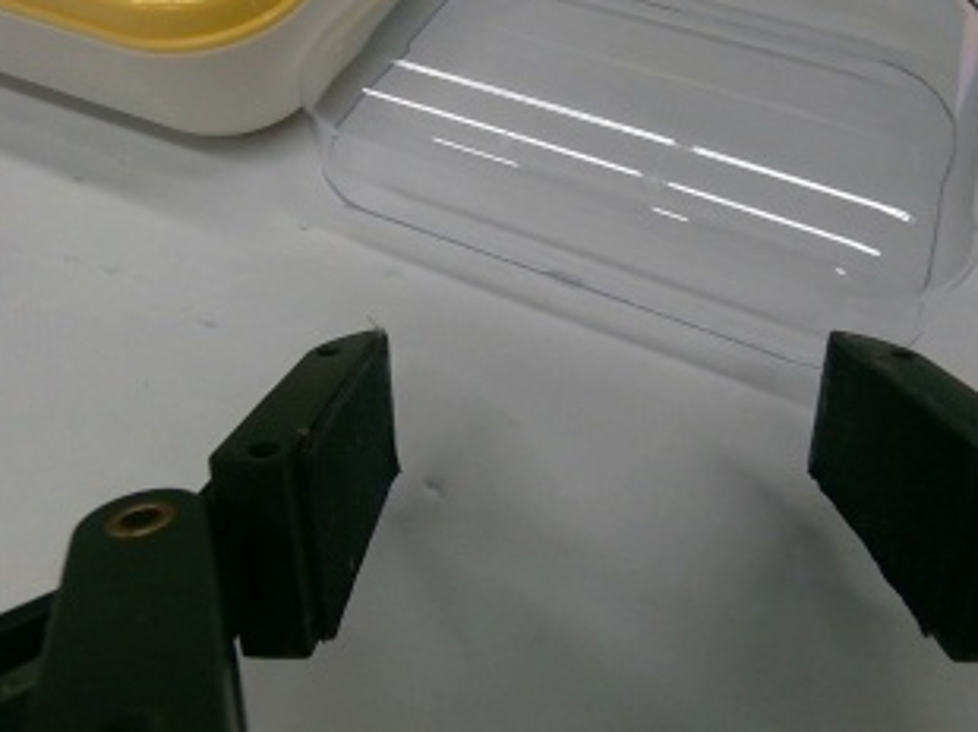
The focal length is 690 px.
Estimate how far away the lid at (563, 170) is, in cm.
15.2
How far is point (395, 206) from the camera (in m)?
0.143
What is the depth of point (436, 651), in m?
0.099
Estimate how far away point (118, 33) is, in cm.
12.6
